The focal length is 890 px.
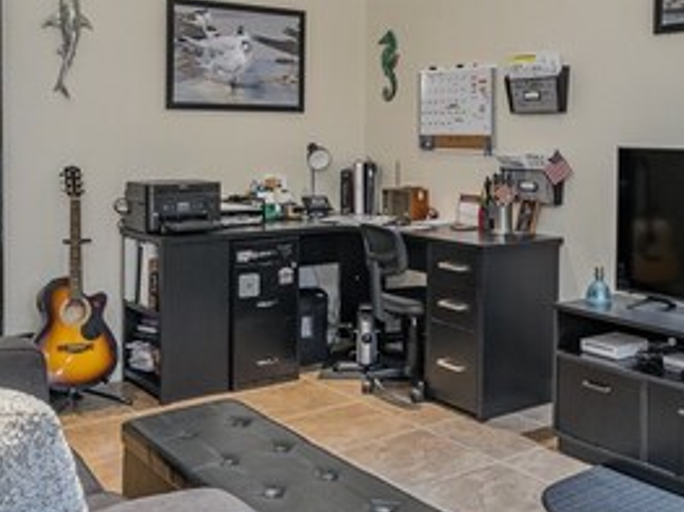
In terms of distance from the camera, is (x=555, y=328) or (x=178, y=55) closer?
(x=555, y=328)

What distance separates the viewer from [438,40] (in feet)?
15.4

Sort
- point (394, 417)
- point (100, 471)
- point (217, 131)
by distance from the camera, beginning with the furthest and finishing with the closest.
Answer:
point (217, 131) > point (394, 417) > point (100, 471)

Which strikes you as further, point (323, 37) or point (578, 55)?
point (323, 37)

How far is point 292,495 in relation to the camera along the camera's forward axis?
6.84 ft

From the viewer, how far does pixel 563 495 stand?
3.21m

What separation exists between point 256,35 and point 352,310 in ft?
5.50

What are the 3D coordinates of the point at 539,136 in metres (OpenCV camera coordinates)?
(0.94, -0.57, 4.16)

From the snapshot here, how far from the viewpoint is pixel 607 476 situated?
3.35 metres

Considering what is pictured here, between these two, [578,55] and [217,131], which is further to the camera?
[217,131]

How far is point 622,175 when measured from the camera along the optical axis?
356 cm

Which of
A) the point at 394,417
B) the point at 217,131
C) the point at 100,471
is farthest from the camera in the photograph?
the point at 217,131

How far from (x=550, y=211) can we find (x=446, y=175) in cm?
75

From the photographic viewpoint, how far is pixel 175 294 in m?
4.19

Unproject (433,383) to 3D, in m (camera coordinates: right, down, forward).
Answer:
(0.42, 0.57, 4.18)

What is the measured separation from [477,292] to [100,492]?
6.90 ft

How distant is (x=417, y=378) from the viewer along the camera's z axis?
14.3ft

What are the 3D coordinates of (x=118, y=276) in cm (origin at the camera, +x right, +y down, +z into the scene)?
(-112, 9, 455)

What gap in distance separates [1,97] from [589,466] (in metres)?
2.89

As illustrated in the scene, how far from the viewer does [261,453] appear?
235 centimetres

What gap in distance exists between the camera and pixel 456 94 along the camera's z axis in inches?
180

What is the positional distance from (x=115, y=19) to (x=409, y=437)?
246 cm

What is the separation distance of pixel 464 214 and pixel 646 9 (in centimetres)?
141
